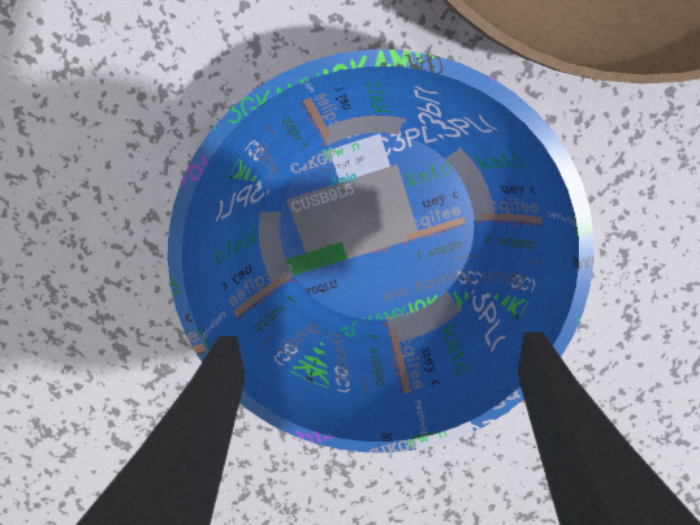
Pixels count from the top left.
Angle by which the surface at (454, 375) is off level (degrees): 67
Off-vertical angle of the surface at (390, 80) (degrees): 19
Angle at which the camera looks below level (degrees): 70
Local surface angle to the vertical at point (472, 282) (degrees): 40
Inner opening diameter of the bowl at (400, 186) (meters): 0.093
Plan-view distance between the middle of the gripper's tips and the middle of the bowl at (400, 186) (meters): 0.006
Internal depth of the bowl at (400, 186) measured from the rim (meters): 0.036
